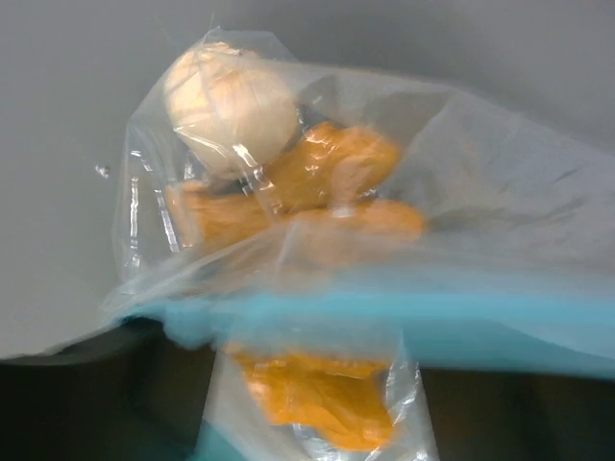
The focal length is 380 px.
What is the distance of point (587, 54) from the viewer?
0.133 meters

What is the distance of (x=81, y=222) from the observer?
0.564ft

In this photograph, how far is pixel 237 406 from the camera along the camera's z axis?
0.174 m

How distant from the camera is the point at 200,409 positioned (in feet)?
0.365

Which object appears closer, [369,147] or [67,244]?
[369,147]

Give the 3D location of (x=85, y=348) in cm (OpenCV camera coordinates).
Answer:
(-4.6, 2.3, 7.4)

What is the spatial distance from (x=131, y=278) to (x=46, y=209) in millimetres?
51

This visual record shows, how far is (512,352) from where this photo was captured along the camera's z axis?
0.227ft

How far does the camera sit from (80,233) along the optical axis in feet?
0.567

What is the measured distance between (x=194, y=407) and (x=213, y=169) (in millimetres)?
90

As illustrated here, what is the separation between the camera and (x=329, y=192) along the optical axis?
5.72 inches

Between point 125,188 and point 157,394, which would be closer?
point 157,394

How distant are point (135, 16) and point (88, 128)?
0.051 meters

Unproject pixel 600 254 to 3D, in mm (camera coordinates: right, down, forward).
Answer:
(112, 9, 145)

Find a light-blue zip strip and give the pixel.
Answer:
(452, 331)

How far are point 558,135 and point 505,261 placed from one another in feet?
0.169

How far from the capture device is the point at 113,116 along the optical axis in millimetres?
160

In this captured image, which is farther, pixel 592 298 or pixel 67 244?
pixel 67 244
